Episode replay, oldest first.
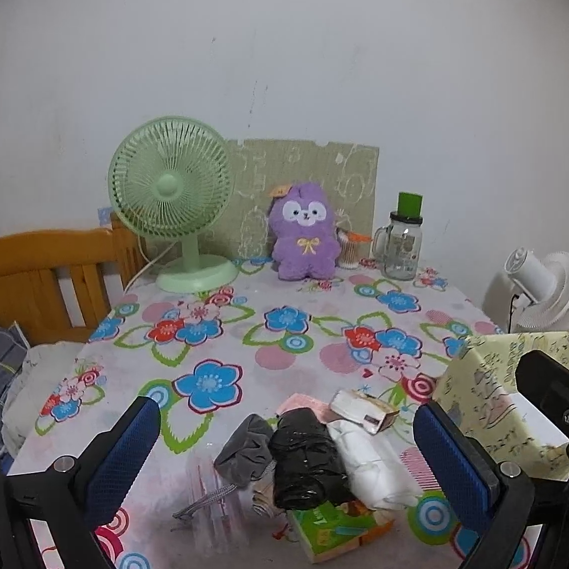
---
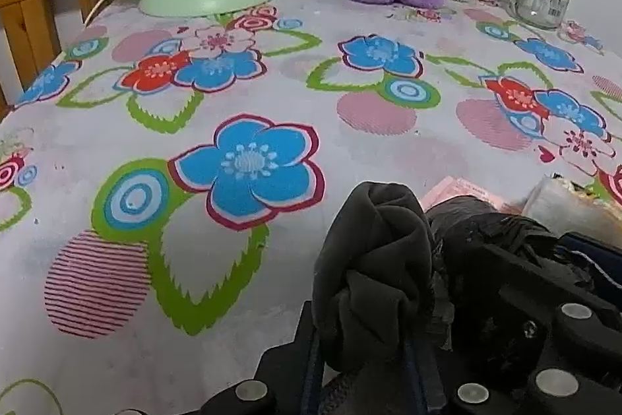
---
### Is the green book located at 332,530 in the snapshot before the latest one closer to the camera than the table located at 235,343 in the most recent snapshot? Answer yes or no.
No.

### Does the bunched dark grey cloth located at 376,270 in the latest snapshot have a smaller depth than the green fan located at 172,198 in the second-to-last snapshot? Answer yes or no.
Yes.

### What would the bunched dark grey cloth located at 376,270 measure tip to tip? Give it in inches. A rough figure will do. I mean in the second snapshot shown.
2 inches.

